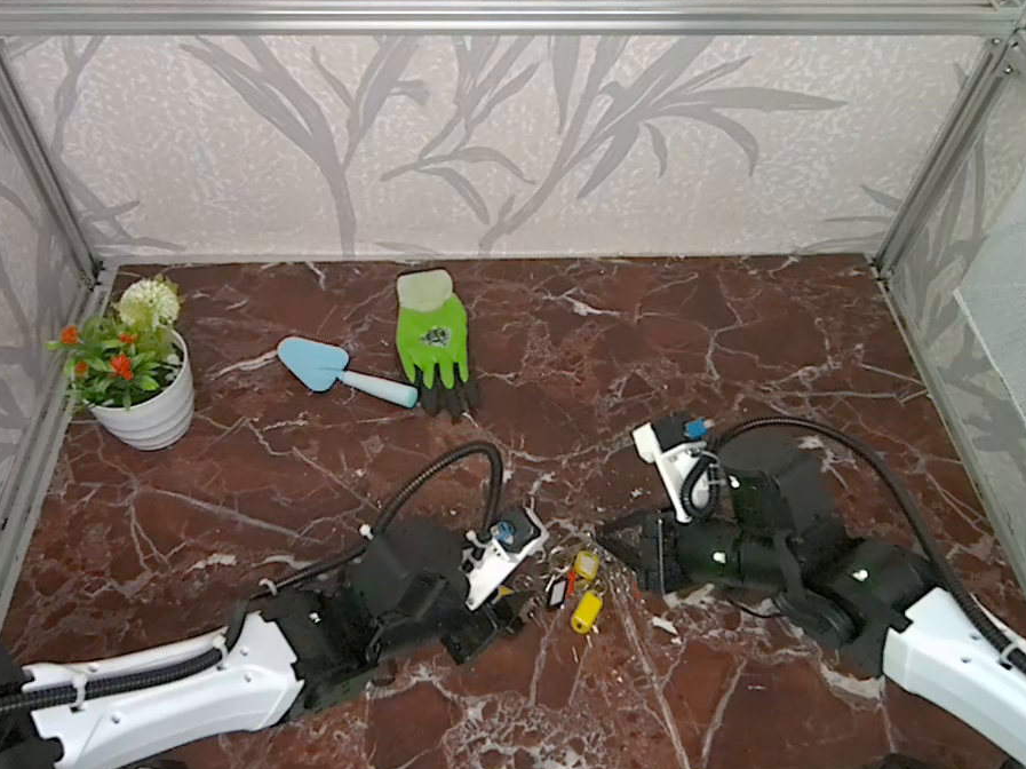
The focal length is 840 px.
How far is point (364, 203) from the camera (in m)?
1.200
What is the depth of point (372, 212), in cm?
120.9
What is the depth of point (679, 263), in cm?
123.4
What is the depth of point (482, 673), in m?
0.862
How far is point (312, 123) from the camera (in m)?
1.095
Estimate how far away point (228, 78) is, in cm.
104.3
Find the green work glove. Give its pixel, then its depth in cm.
(432, 327), 113.5 cm
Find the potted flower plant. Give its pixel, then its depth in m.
(128, 366), 0.918 m
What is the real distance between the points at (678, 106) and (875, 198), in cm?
34.8
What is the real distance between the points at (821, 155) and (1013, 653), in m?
0.787
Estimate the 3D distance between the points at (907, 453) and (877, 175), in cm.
39.2
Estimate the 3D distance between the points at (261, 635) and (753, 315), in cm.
84.0
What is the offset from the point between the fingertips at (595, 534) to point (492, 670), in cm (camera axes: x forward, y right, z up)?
7.8, -9.2, -15.7
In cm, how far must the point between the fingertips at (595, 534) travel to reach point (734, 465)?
19.8
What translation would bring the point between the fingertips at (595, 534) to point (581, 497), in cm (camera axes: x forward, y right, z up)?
20.7, 1.9, -0.4
